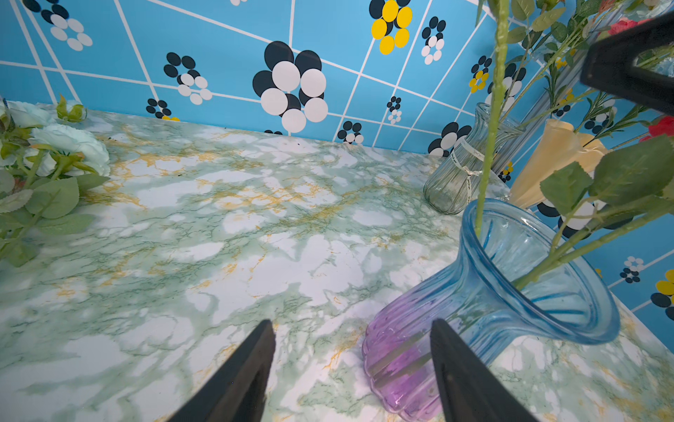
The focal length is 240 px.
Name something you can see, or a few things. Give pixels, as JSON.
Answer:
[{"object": "blue-and-purple glass vase", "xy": [484, 292]}]

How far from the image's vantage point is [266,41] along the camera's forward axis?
0.437 m

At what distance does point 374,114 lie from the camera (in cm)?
60.7

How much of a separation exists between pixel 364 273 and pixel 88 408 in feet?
0.992

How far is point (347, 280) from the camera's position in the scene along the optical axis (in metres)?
0.352

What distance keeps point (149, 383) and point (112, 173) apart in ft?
0.945

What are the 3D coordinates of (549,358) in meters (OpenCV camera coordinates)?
(0.316, 0.236, 0.370)

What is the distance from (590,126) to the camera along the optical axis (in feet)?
2.112

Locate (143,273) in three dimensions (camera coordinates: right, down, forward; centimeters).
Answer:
(-23.8, 8.2, 27.3)

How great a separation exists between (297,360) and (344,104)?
487mm

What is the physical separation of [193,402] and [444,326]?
8.1 cm

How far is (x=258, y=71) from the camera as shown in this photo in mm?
464

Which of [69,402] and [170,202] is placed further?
[170,202]

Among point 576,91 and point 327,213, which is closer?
point 327,213

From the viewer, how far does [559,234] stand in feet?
0.601

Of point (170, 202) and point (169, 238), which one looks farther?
point (170, 202)

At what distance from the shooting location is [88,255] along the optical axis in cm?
26.8

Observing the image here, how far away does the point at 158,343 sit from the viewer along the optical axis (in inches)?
9.29
